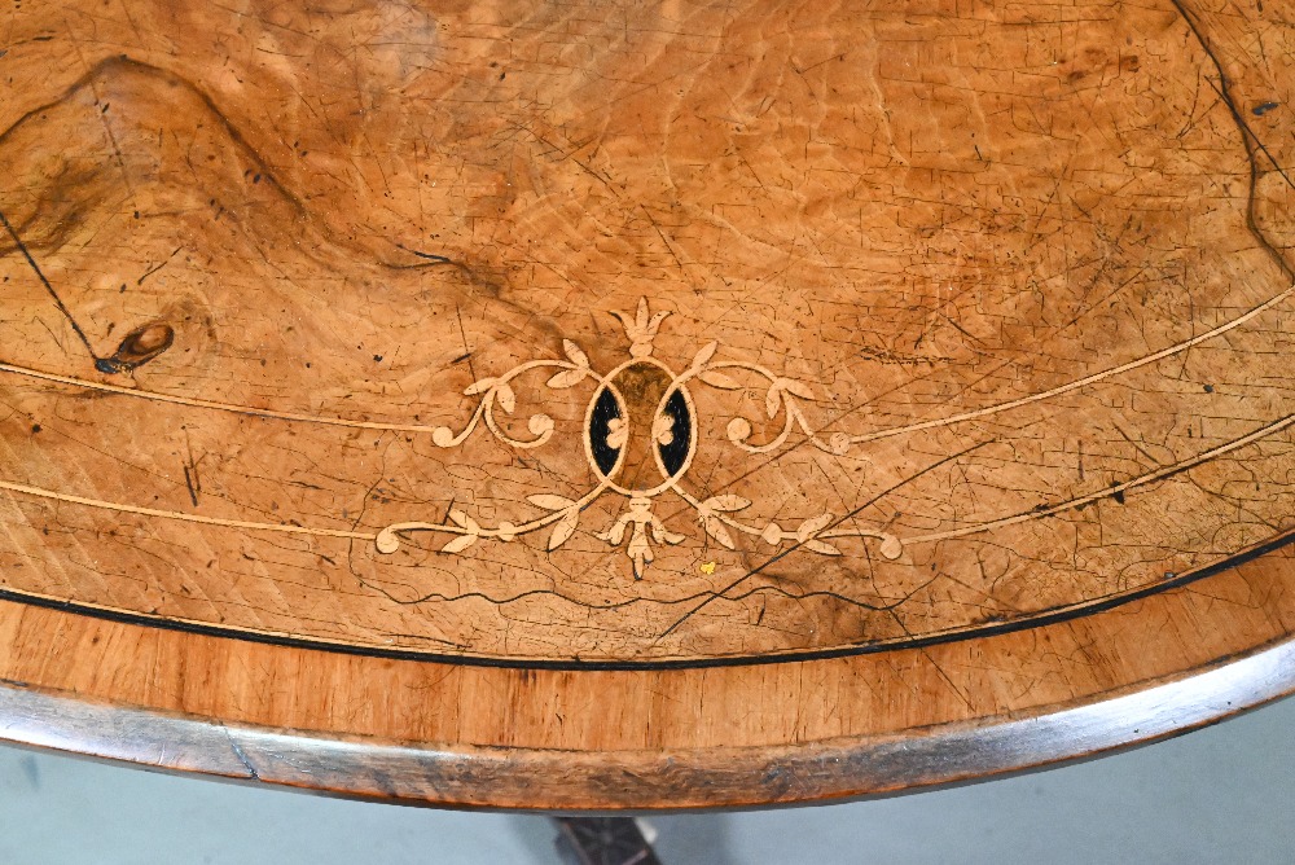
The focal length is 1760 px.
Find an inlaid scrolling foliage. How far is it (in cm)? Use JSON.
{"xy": [641, 449], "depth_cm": 74.8}
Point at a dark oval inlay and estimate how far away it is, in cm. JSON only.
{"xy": [604, 431], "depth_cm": 75.1}
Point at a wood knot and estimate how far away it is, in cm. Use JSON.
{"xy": [137, 348], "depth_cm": 76.4}
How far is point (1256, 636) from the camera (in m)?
0.662
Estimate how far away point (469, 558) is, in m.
0.723
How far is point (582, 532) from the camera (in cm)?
73.2
